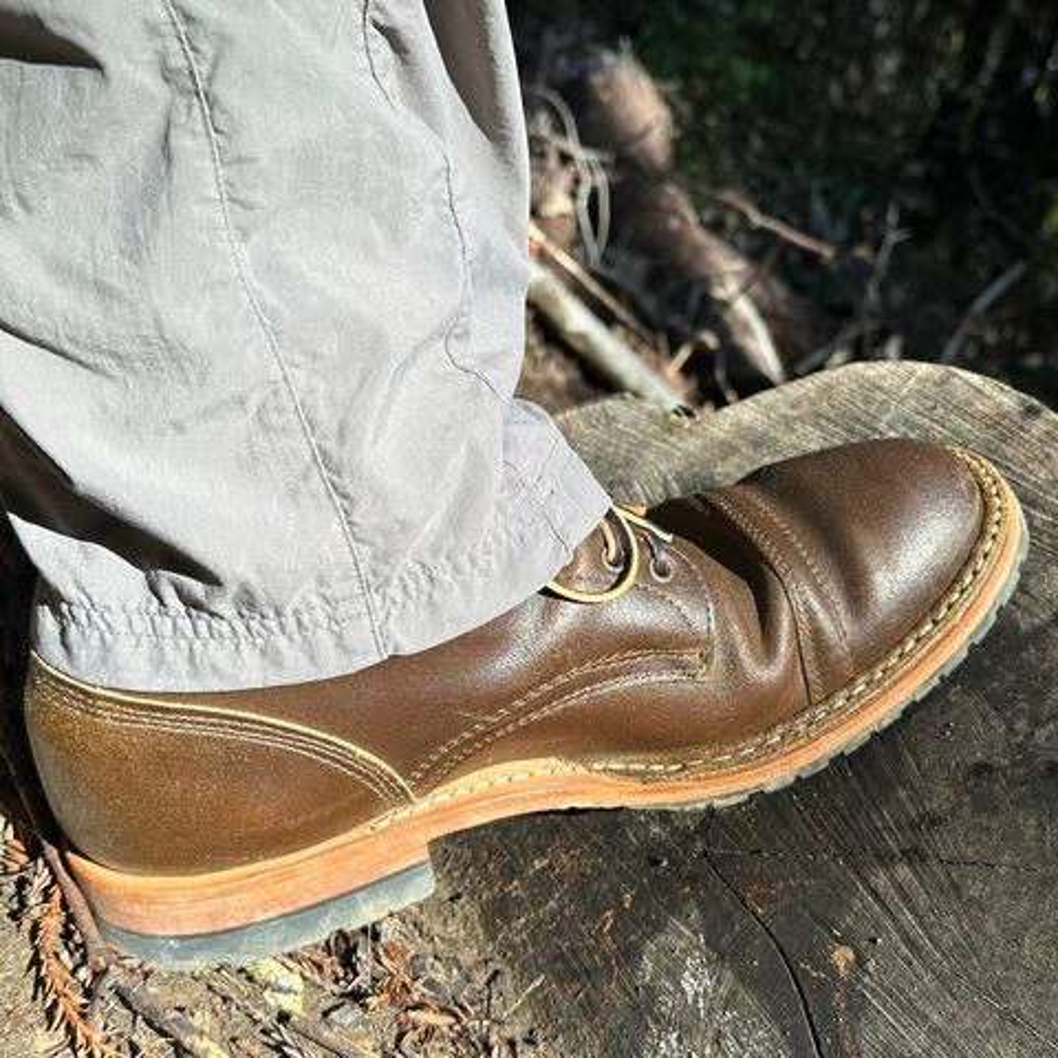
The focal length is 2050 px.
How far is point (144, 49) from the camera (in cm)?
44.7
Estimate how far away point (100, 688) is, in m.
0.53
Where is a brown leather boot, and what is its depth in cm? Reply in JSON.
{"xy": [538, 706], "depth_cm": 59.6}
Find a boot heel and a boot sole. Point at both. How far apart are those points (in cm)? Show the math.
Boot heel: pixel (281, 926), depth ≈ 59.6 cm
Boot sole: pixel (530, 787), depth ≈ 61.9 cm
Offset across the image ≈ 8.2 cm
Depth offset = 61.9 − 59.6 = 2.3 cm
Straight-line distance = √(offset across the image² + depth offset²) = √(8.2² + 2.3²) = 8.5 cm
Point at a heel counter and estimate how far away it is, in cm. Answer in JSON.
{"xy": [184, 779], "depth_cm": 55.4}
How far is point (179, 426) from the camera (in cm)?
48.7
